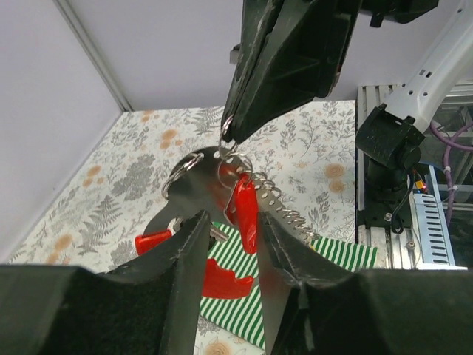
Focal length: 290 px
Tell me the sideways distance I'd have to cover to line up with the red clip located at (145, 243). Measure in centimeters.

left by 4.6

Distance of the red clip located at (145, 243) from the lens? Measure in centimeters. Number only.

15.4

